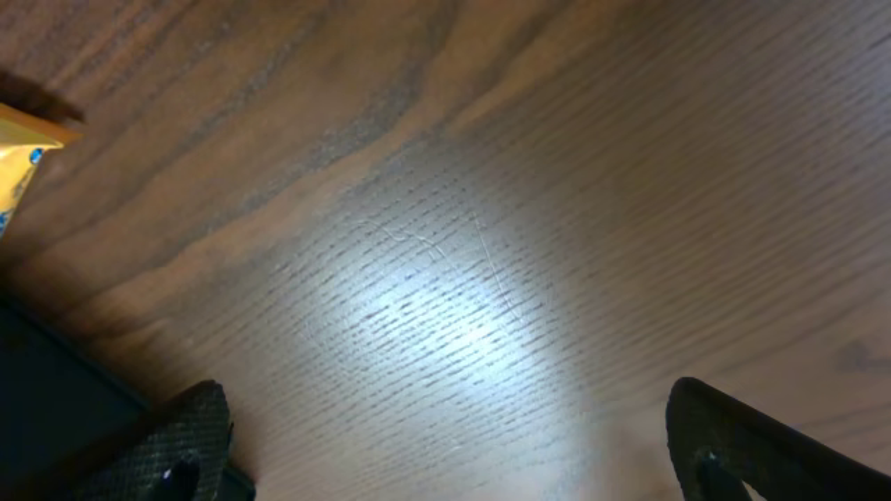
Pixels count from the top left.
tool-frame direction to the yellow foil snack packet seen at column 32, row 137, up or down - up
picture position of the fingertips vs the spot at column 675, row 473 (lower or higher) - higher
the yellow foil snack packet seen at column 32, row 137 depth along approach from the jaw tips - 2.7 inches
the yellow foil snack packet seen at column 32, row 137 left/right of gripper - left
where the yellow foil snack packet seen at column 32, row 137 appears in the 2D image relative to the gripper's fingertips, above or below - above
